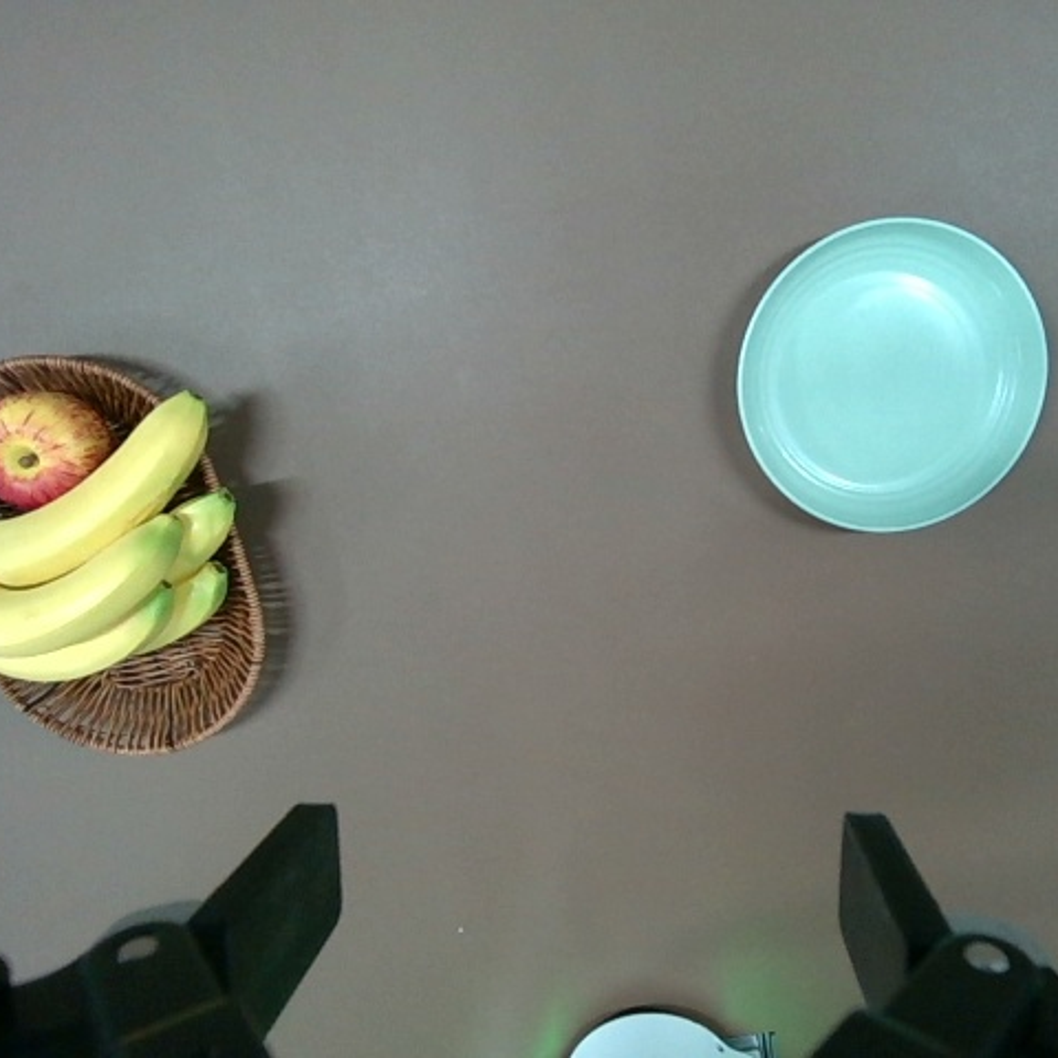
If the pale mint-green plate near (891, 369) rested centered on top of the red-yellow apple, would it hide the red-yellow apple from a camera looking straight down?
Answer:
Yes
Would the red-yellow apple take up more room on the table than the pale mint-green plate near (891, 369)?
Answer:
No
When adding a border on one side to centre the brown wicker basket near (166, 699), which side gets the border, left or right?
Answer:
Left
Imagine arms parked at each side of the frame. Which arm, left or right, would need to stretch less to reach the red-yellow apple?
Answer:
Left
